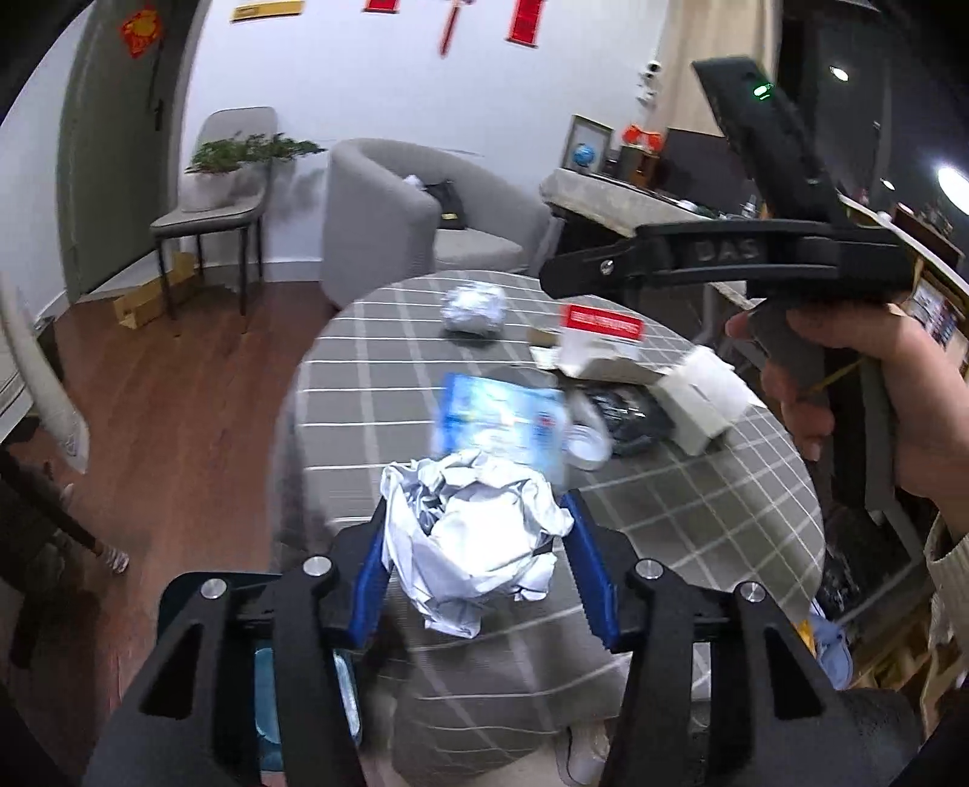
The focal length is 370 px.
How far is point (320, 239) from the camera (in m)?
1.449
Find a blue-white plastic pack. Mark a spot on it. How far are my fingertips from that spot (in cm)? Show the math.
Where the fingertips would meet: at (481, 497), depth: about 13.1 cm
Blue-white plastic pack: at (513, 422), depth: about 19.6 cm
Ahead = object depth - fingertip depth = 19.6 - 13.1 = 6.5 cm
Right of the fingertips: about 1.7 cm
Down from the fingertips: about -2.4 cm
Distance = sqrt(ahead^2 + right^2 + down^2) = sqrt(6.5^2 + 1.7^2 + (-2.4)^2) = 7.1 cm
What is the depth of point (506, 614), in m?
0.138
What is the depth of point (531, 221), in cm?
124.4
